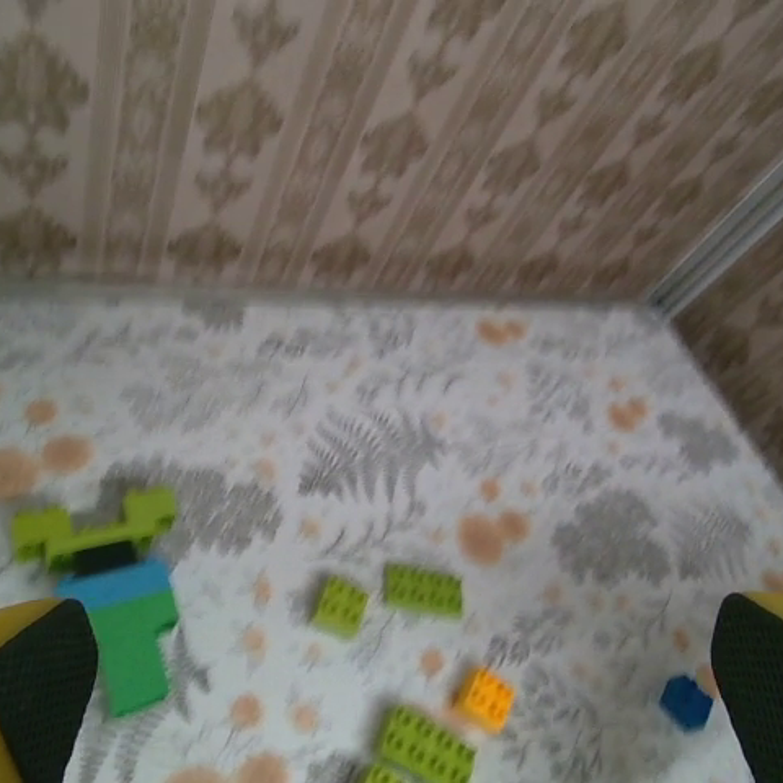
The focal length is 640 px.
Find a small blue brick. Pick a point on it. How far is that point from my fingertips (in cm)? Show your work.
Where the fingertips would meet: at (401, 625), depth: about 9.4 cm
Small blue brick: at (685, 702), depth: about 51.6 cm
Forward = object depth - fingertip depth = 51.6 - 9.4 = 42.2 cm
Right of the fingertips: about 24.2 cm
Down from the fingertips: about 22.0 cm
Total distance = sqrt(forward^2 + right^2 + down^2) = sqrt(42.2^2 + 24.2^2 + 22.0^2) = 53.4 cm
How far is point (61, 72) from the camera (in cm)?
41.4
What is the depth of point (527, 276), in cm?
81.6
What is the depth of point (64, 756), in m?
0.09
